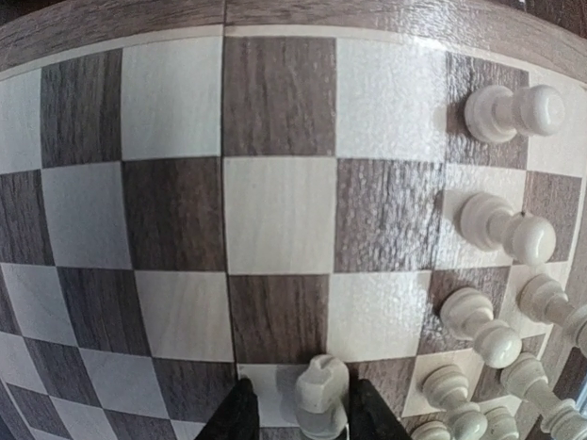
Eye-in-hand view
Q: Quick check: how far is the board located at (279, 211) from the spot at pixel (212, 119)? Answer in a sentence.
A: The vector from the board located at (279, 211) to the spot at pixel (212, 119) has a length of 2.8 cm.
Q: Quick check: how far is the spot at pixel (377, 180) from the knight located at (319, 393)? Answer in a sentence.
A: The vector from the spot at pixel (377, 180) to the knight located at (319, 393) has a length of 5.8 cm.
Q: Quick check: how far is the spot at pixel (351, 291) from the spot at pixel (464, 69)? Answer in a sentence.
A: The vector from the spot at pixel (351, 291) to the spot at pixel (464, 69) has a length of 6.9 cm.
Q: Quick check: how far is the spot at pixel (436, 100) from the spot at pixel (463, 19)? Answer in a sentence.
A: The vector from the spot at pixel (436, 100) to the spot at pixel (463, 19) has a length of 2.7 cm.
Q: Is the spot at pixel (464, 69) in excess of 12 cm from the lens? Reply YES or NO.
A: NO
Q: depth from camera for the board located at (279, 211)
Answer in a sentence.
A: Relative to the camera, the board located at (279, 211) sits at a depth of 7.9 cm.
